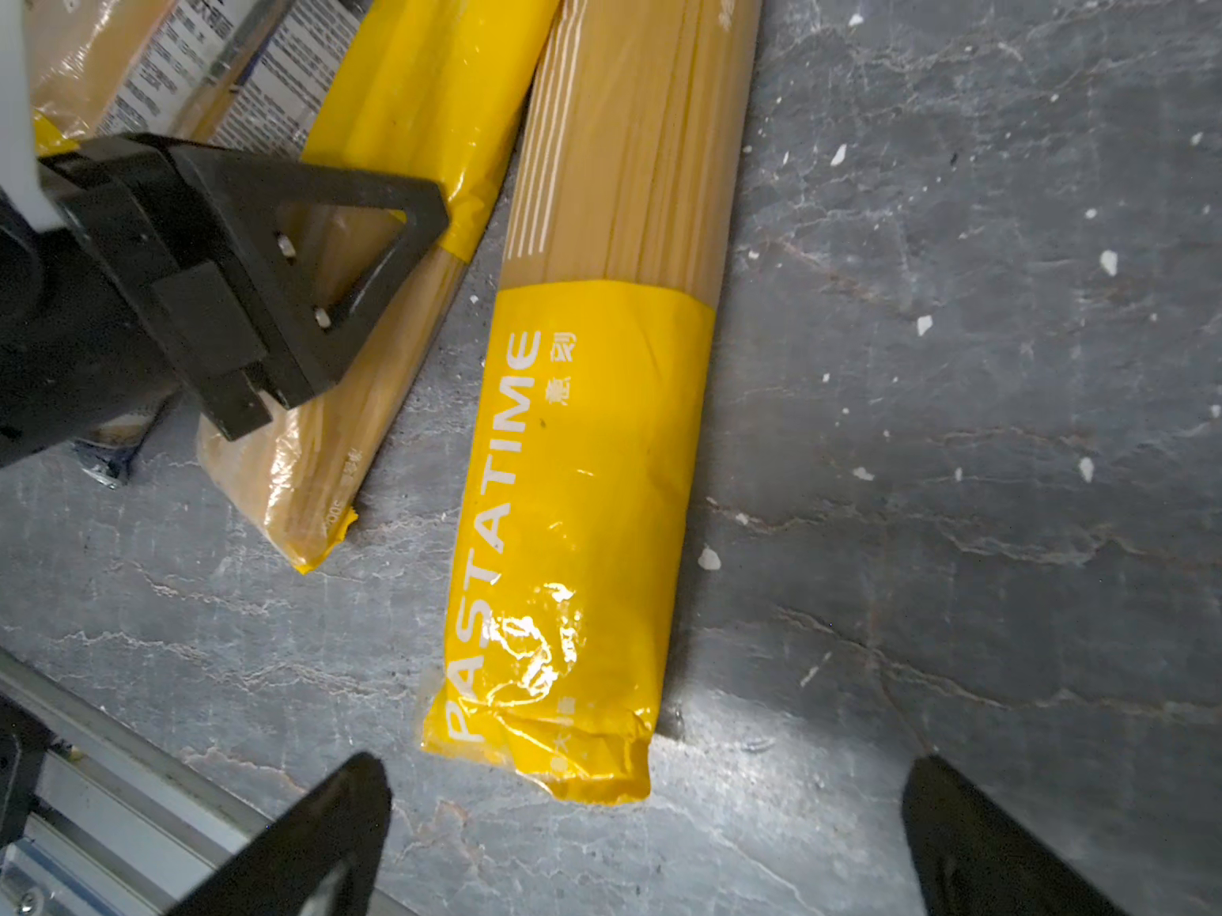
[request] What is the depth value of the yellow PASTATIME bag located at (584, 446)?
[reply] About 16.6 centimetres from the camera.
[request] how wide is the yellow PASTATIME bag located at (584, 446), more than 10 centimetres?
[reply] Nope.
